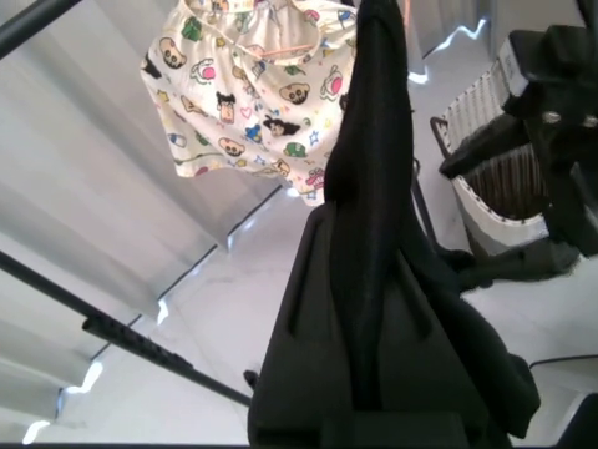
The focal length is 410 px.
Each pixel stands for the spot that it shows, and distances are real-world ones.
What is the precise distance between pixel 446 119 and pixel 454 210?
0.453m

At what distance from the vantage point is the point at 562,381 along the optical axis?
0.782 meters

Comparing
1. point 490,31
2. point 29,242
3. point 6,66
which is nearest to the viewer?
point 6,66

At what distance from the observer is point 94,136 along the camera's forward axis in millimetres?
1288

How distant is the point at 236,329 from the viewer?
4.891ft

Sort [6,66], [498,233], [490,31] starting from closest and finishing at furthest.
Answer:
[498,233], [6,66], [490,31]

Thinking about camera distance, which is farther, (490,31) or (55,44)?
(490,31)

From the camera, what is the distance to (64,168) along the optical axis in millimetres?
1279

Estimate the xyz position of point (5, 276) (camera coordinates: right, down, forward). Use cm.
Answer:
(-95.3, 16.9, 132.5)

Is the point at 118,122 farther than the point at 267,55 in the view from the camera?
Yes

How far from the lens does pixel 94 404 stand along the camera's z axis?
1.542 meters

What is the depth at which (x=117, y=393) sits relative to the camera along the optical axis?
152.9 cm

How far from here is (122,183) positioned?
1417 mm

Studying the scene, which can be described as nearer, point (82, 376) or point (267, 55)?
point (267, 55)

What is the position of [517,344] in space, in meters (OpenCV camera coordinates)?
(0.596, 0.328, 1.078)

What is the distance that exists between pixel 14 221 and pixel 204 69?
0.936 m

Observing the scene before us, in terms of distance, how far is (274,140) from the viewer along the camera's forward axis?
784 millimetres

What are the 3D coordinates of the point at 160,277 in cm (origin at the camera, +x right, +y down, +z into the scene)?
(-58.0, 22.3, 170.8)

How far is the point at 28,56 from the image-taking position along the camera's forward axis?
42.59 inches

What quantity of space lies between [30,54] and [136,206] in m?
0.575

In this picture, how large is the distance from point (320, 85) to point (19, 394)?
5.161 feet

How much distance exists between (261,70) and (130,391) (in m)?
1.339

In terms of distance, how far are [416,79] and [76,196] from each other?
4.946 feet
